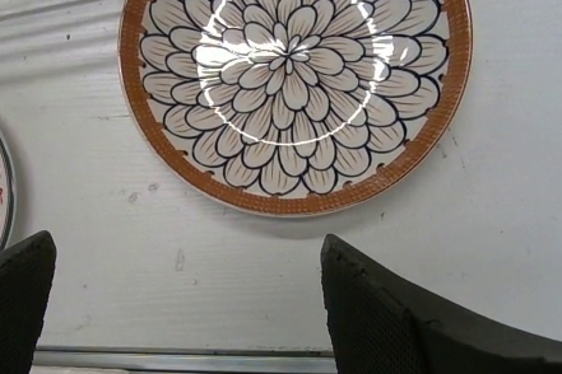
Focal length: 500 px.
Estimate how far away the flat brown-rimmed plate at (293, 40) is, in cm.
29.4
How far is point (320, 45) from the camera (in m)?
0.317
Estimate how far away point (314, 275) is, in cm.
31.7
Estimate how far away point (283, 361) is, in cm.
31.7
